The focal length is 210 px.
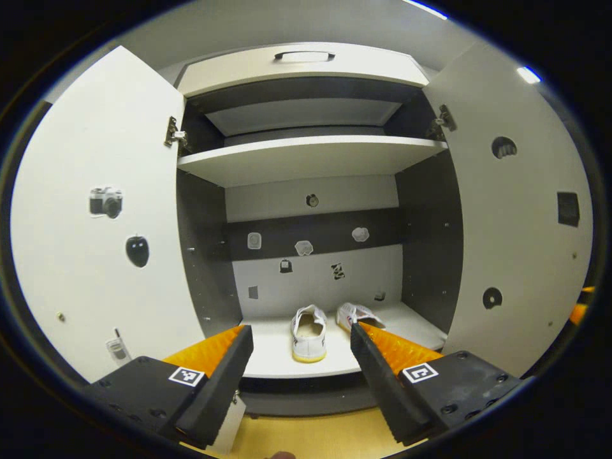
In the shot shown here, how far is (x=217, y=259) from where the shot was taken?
0.44 metres

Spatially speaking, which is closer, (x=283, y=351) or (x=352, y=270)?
(x=283, y=351)

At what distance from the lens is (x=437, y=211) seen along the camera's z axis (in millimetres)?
357

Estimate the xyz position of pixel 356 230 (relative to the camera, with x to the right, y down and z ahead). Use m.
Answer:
(0.137, 0.003, 0.536)

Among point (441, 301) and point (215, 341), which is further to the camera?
point (441, 301)

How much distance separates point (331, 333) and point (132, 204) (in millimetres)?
487

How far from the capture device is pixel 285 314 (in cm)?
53.9

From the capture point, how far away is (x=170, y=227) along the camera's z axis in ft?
0.81

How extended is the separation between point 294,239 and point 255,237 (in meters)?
0.11

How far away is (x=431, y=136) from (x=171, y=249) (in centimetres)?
51.8

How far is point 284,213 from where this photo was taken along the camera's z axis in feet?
1.78

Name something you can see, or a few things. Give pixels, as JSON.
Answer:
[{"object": "cabinet", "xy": [305, 70]}]

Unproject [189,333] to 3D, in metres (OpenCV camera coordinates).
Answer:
(-0.178, 0.184, 0.239)

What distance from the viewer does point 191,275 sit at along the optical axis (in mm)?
308

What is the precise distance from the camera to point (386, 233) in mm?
533

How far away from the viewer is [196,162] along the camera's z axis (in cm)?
28.7

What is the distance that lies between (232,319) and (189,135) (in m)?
0.50

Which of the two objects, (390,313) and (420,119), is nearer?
(420,119)
